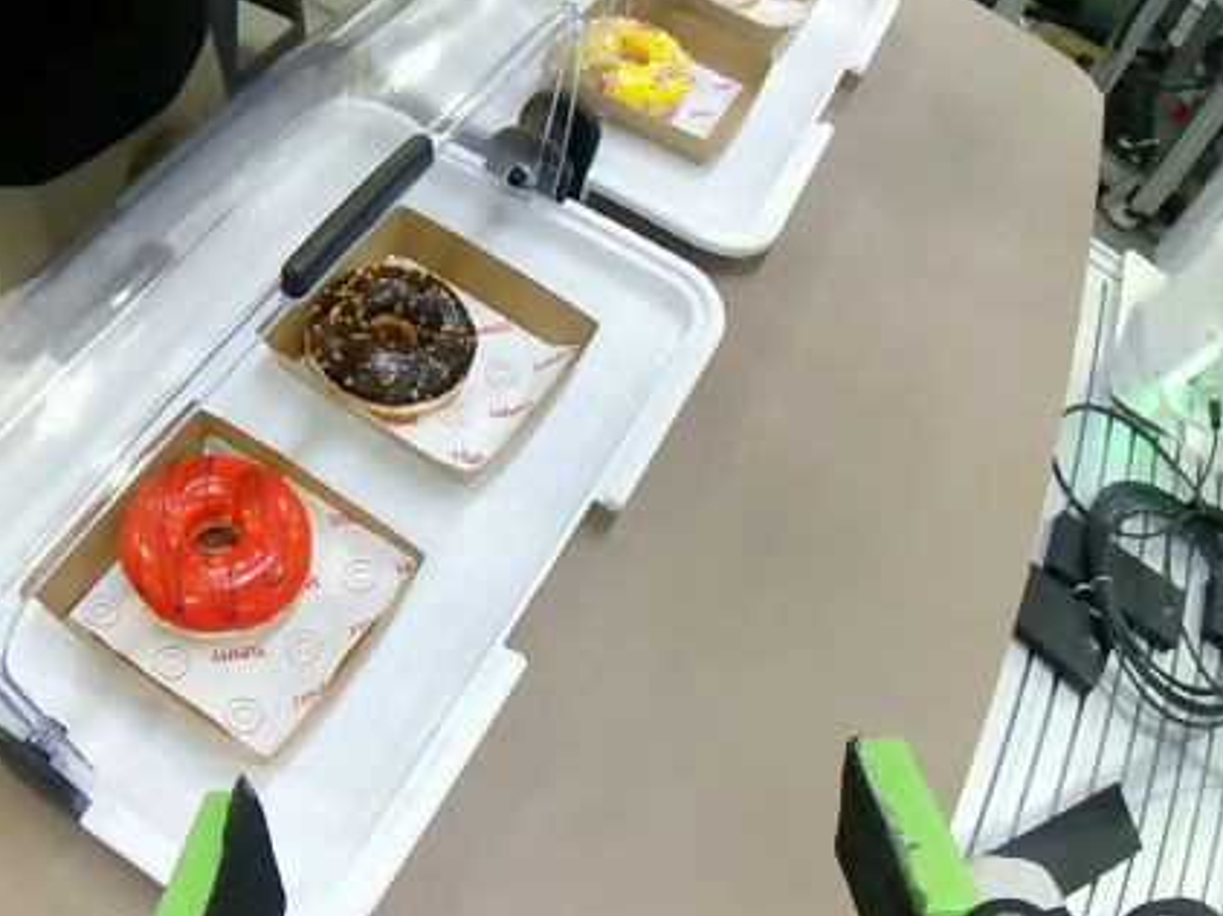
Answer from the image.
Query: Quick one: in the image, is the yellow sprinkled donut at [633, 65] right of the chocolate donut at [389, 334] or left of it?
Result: right
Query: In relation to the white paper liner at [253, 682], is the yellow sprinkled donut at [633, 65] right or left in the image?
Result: right
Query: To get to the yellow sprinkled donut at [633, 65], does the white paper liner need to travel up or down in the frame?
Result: up
